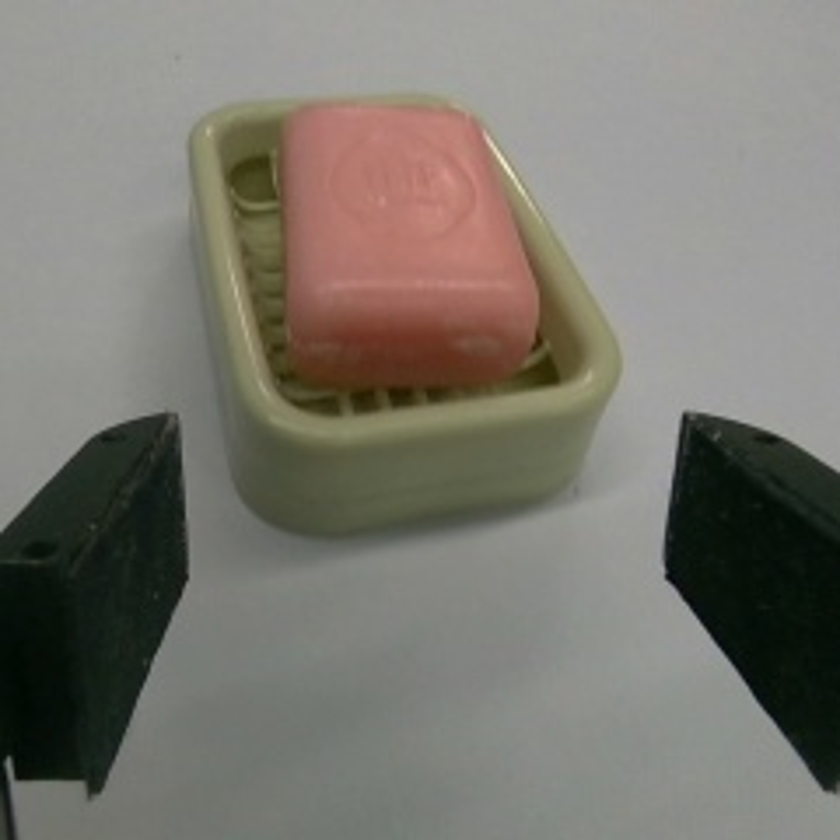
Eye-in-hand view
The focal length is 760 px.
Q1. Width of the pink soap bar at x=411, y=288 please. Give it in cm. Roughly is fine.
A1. ~5 cm.

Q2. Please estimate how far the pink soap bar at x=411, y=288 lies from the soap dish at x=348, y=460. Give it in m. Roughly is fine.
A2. ~0.04 m.

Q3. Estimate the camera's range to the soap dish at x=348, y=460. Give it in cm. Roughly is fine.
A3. ~15 cm.

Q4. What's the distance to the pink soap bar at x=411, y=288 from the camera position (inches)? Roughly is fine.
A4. ~6 in.

